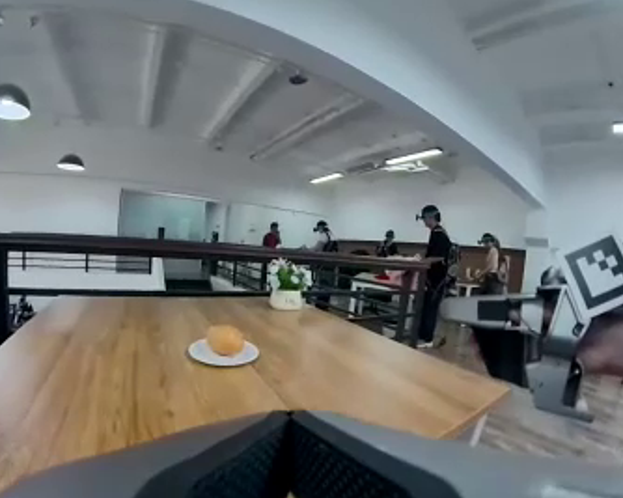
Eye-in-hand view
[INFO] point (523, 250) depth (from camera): 411 cm
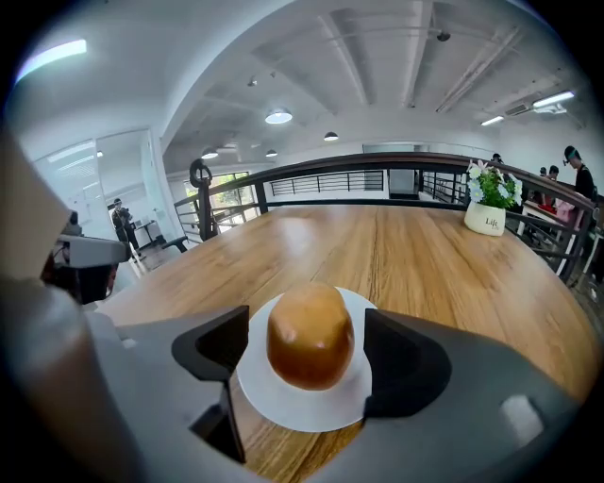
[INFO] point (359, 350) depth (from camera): 11 cm
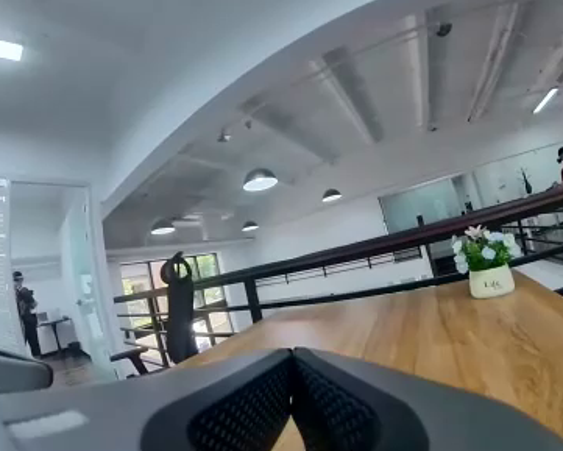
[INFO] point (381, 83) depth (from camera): 322 cm
